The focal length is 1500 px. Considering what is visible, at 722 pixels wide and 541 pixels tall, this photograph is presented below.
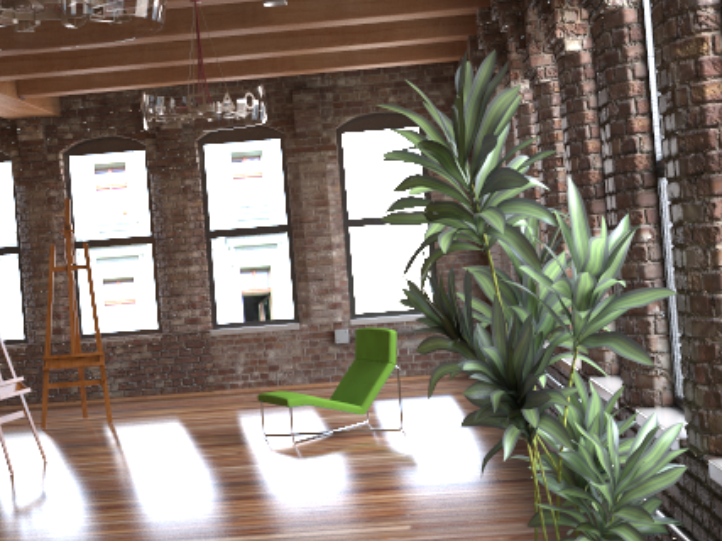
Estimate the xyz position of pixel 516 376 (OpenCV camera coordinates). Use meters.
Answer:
(0.51, 0.35, 4.98)

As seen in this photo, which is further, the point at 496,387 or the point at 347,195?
the point at 347,195

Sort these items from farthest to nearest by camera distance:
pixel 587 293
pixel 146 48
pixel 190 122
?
pixel 146 48 → pixel 190 122 → pixel 587 293

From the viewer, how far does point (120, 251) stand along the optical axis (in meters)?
16.0

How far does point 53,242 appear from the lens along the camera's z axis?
1586 cm

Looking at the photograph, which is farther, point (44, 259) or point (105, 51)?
point (44, 259)

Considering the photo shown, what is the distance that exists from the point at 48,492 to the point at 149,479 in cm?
70

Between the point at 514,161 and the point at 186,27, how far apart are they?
20.4 ft

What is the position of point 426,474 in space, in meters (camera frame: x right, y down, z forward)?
(0.41, 1.28, 9.49)

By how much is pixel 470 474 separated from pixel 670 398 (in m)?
3.08

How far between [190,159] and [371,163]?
75.8 inches

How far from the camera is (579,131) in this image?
7939mm

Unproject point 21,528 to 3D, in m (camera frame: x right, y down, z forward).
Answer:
(-1.96, 1.48, 8.56)

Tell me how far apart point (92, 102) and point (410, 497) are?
8.37 metres

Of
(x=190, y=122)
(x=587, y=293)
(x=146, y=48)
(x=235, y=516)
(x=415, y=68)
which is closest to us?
(x=587, y=293)

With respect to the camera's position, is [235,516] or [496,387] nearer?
[496,387]

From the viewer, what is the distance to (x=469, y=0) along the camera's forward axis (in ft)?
35.8

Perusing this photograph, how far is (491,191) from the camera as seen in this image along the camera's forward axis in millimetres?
4889

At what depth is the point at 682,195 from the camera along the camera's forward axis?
5.09 meters

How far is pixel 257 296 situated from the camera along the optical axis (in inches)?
630

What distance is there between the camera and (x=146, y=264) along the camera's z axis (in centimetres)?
1602

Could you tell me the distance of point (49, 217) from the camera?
1586 centimetres

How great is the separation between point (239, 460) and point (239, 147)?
5.95 m
